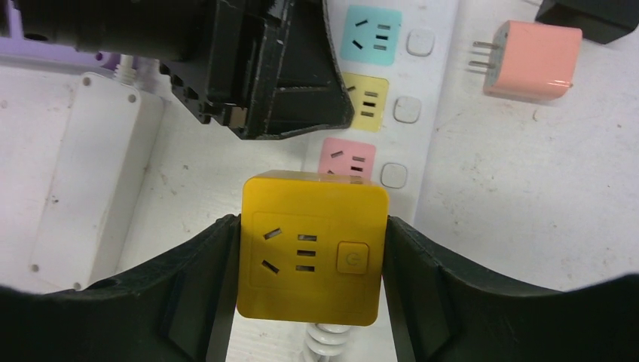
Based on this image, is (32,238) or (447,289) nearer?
(447,289)

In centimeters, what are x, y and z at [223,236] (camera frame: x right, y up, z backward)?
(-3.3, -2.0, -11.6)

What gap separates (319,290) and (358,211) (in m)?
0.04

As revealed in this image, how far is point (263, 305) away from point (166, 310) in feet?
0.21

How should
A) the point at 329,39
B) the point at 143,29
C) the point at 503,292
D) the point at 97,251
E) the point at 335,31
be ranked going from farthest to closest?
the point at 97,251 > the point at 335,31 > the point at 329,39 > the point at 143,29 > the point at 503,292

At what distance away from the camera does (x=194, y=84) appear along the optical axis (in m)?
0.14

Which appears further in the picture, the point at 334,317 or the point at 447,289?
the point at 334,317

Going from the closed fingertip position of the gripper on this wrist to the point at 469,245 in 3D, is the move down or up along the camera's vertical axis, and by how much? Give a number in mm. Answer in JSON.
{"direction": "down", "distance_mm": 29}

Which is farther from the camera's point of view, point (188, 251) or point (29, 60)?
point (29, 60)

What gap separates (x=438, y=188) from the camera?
0.24m

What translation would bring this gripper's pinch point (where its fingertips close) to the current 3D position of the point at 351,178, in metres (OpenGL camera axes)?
(0.019, 0.019, -0.007)

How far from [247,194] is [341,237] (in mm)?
41

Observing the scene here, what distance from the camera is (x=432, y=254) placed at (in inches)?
3.68

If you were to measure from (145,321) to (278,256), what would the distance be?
70mm

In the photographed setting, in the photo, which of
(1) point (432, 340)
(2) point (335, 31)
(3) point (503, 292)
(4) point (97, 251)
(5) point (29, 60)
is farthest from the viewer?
(5) point (29, 60)

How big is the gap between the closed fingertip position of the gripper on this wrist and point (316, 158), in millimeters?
72

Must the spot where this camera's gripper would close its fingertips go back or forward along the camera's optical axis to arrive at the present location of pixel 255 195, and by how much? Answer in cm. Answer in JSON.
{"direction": "back", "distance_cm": 2.1}

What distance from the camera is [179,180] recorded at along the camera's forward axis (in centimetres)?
25.7

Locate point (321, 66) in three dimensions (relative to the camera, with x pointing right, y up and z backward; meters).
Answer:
(0.002, 0.058, -0.168)

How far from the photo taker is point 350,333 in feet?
0.81

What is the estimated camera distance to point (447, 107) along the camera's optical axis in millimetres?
231

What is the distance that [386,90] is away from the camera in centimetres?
20.5

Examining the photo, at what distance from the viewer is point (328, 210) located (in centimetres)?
12.9

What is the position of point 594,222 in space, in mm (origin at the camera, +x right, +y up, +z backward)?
(194, -29, -226)

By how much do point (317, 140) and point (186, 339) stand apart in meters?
0.15

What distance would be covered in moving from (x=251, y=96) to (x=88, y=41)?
5.9cm

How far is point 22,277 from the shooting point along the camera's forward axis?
0.28 metres
